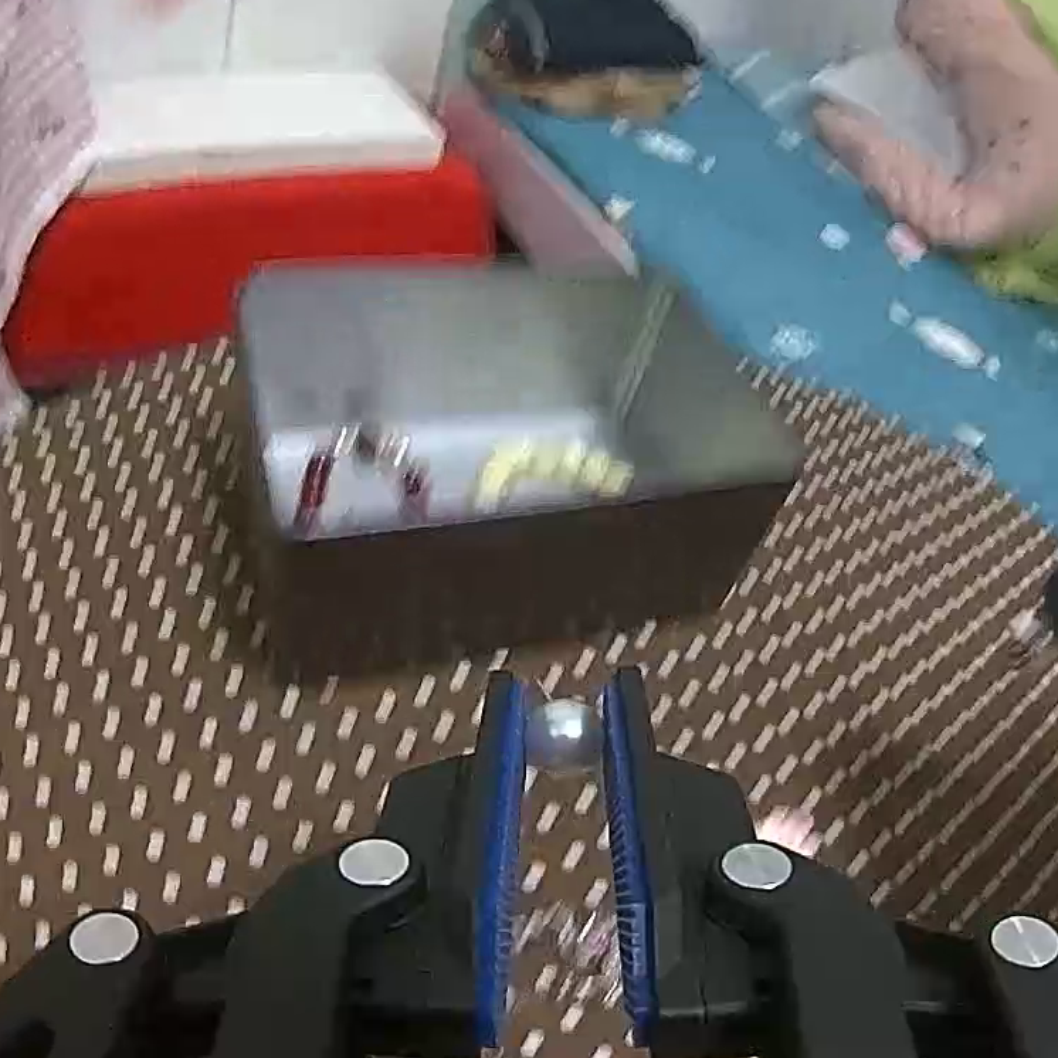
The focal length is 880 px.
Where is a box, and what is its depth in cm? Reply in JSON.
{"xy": [522, 375], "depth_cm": 30.2}
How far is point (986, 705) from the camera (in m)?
0.284
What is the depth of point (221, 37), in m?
1.214
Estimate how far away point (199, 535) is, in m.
0.252
